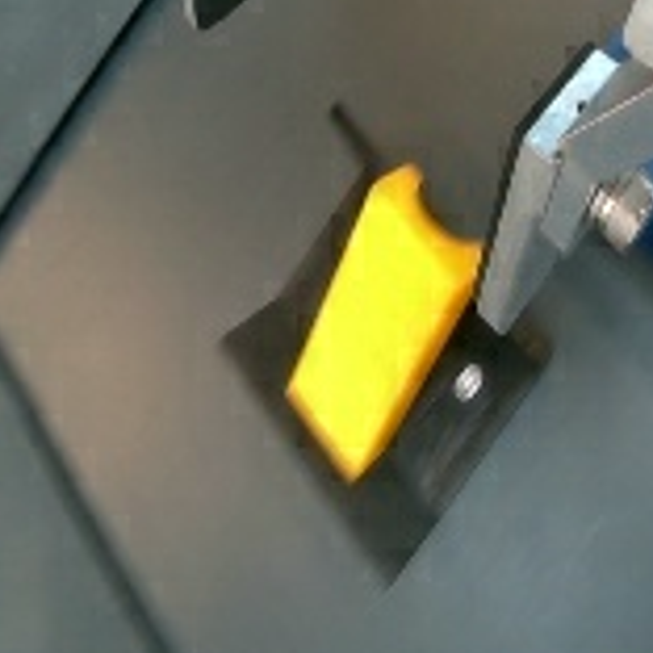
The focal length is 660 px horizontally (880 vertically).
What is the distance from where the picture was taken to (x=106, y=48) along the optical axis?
397 millimetres

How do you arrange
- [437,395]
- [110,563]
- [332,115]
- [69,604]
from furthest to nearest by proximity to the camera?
[110,563]
[69,604]
[437,395]
[332,115]

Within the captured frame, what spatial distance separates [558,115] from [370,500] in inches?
8.75

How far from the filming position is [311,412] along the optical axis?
318 mm

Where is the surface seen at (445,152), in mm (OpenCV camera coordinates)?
(63, -69, 342)

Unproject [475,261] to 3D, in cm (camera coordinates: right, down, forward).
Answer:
(5.9, -2.0, 25.8)

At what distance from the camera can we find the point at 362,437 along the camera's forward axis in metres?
0.30

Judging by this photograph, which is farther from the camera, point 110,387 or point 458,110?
point 110,387

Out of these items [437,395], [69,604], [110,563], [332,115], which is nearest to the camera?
[332,115]

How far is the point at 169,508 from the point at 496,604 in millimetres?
177

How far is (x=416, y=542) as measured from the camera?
0.31 meters

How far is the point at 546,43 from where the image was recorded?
1.083 feet

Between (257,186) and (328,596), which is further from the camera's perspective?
(257,186)

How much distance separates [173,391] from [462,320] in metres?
0.17

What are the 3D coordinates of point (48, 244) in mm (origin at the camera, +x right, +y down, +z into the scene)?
(-177, -39, 410)

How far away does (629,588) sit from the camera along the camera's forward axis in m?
0.30

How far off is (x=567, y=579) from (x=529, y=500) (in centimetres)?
3.1

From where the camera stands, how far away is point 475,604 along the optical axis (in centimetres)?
32.2

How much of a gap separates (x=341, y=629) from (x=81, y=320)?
0.671ft

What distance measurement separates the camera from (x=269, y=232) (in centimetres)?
36.7

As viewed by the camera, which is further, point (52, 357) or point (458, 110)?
point (52, 357)

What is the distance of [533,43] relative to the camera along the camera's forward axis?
1.090 feet

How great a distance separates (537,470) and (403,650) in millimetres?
93
